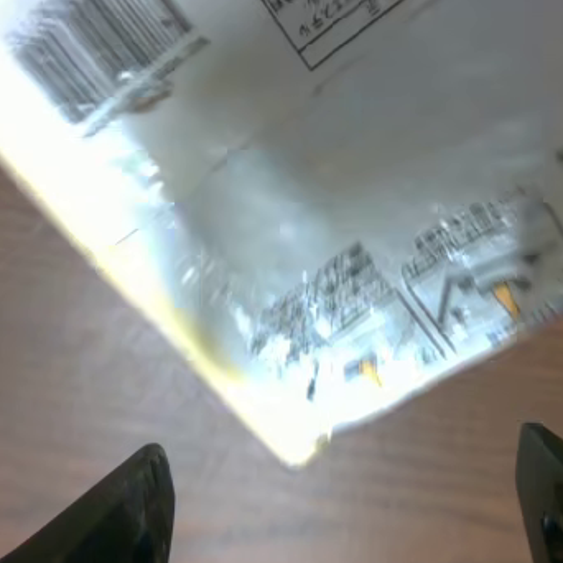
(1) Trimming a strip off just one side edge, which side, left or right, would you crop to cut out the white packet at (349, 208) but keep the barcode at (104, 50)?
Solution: Right
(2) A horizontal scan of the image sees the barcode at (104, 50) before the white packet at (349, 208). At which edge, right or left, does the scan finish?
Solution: Right
